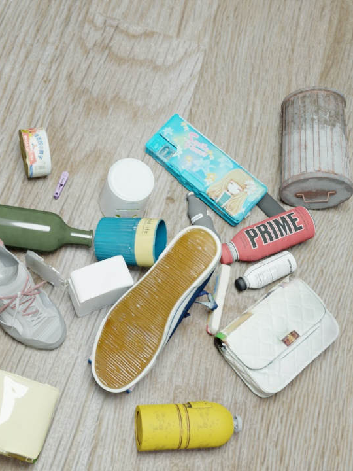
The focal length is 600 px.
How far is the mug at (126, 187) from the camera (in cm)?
104.3
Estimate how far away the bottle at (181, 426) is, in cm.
94.3
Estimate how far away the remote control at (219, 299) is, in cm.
104.0
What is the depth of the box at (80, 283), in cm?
97.4
